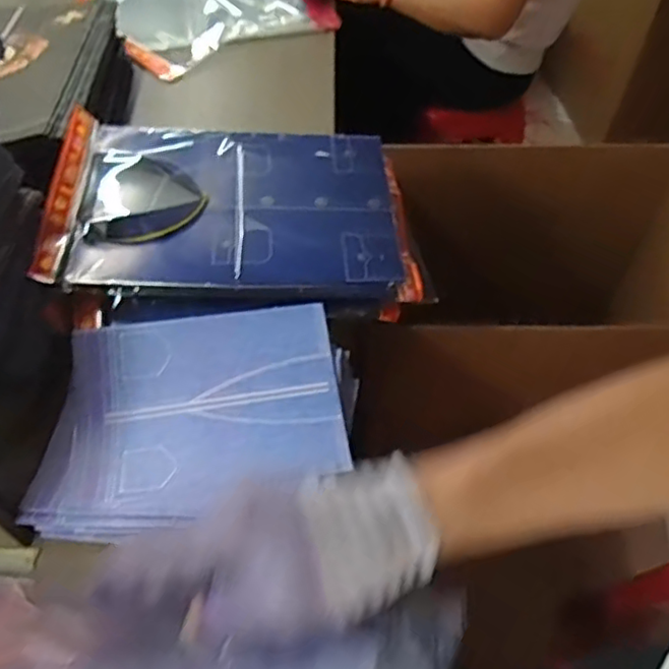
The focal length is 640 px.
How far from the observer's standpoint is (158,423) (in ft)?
2.23

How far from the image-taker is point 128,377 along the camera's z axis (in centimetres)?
70.0

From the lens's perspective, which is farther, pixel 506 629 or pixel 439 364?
pixel 506 629

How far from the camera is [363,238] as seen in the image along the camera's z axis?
0.79 m

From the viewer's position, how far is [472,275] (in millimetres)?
1337

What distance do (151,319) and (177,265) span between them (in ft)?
0.23

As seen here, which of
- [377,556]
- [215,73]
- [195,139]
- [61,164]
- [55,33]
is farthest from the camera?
[215,73]

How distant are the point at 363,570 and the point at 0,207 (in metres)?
0.61

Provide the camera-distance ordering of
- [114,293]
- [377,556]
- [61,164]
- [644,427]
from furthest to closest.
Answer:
[61,164] > [114,293] > [644,427] > [377,556]

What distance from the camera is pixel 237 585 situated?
0.28 m

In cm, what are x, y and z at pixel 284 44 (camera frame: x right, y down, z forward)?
(-9.8, -56.7, 124.6)

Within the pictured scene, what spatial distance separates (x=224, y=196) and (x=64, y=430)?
0.34m

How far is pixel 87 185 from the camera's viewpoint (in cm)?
79.3

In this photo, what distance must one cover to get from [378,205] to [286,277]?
0.17 m

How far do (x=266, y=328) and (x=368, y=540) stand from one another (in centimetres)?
45.8

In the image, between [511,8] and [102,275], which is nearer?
[102,275]

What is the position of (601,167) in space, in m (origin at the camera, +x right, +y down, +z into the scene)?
(0.485, -0.304, 1.159)

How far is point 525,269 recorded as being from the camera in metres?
1.32

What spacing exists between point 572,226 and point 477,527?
107.0 centimetres

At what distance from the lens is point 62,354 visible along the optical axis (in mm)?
725

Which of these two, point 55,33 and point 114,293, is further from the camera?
point 55,33

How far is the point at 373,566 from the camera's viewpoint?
27.7cm

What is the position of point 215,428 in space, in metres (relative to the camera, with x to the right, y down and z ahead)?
(-0.126, 0.099, 0.672)
